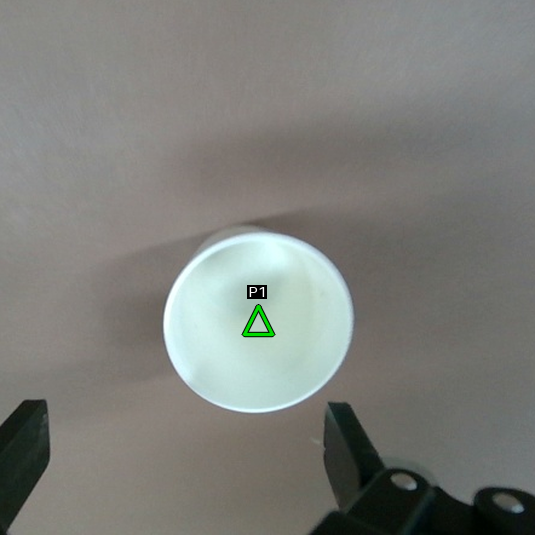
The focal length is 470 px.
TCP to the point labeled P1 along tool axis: 110 millimeters
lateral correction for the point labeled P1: right
